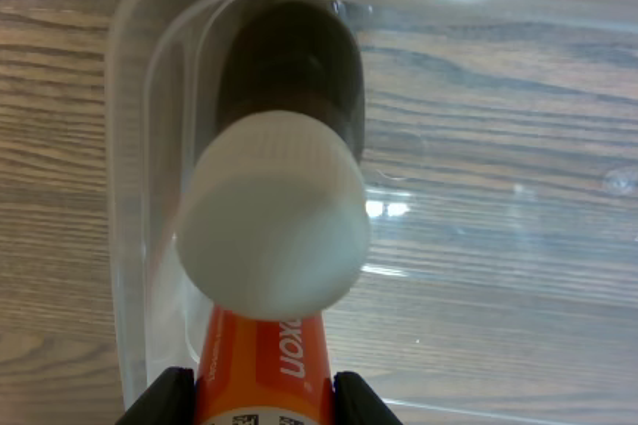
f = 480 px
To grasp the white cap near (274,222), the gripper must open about 1 inch.
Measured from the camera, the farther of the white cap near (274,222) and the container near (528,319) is the container.
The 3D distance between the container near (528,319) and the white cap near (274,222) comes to 8 inches.
